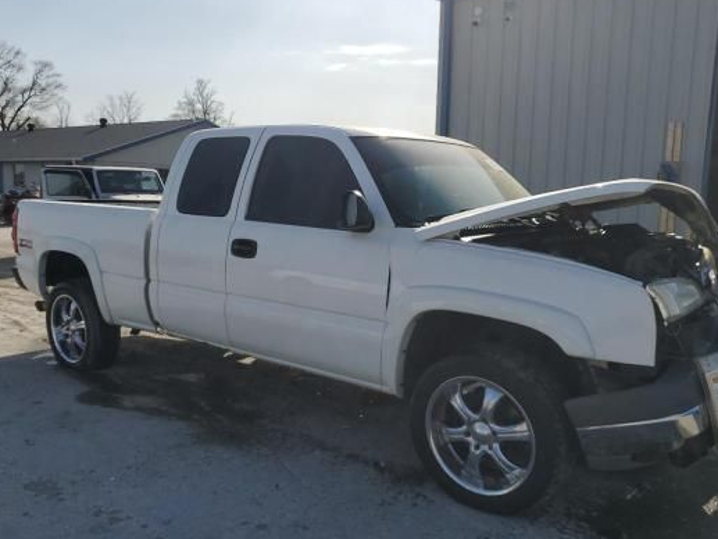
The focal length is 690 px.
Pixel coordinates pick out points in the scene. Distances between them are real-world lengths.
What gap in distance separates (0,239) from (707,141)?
1814 centimetres

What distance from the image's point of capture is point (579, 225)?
4300 millimetres

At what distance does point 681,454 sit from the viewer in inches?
128

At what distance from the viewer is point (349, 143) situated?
4168 millimetres

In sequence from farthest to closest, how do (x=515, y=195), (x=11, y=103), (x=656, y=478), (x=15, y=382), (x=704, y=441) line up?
(x=11, y=103), (x=15, y=382), (x=515, y=195), (x=656, y=478), (x=704, y=441)

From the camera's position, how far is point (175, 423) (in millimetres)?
4771

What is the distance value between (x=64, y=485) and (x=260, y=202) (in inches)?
79.8

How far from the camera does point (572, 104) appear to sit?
38.4ft

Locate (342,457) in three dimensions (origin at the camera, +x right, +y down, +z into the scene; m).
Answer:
(-0.10, 1.16, 4.21)

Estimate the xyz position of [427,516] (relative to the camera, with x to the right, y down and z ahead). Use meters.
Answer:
(0.35, 1.25, 3.47)

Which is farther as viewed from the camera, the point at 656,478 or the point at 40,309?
the point at 40,309

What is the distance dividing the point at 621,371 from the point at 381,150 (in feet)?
6.24

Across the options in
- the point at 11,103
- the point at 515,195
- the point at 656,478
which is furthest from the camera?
the point at 11,103

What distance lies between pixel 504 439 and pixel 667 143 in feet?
29.5

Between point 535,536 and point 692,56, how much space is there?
9.64 meters

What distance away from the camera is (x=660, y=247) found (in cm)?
365

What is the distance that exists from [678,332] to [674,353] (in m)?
0.11

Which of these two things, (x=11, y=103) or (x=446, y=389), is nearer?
(x=446, y=389)

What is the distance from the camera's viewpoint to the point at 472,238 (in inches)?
146

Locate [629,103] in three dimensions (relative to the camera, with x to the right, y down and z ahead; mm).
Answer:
(4374, -2676, 11212)

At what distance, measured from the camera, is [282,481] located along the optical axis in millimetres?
3856

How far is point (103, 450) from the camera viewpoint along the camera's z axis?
168 inches

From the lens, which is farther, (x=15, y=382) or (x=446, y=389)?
(x=15, y=382)
